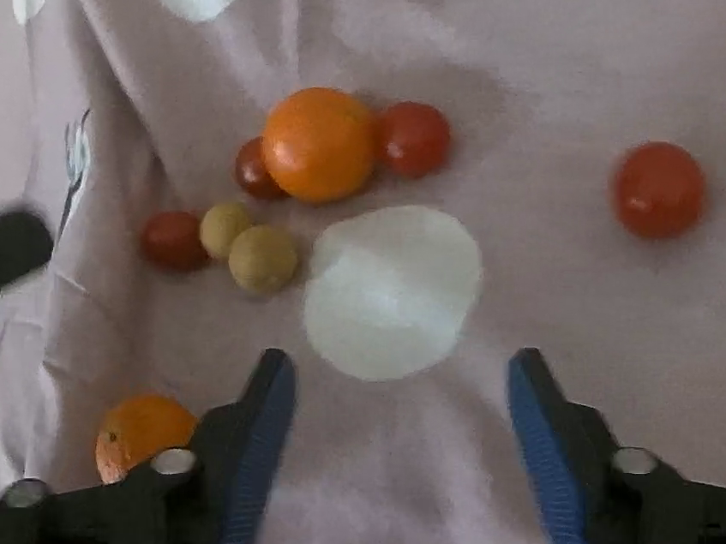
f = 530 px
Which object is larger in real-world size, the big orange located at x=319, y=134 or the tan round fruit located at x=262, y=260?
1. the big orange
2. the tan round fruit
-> 1
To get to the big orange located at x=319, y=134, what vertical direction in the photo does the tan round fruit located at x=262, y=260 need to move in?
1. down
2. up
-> 2
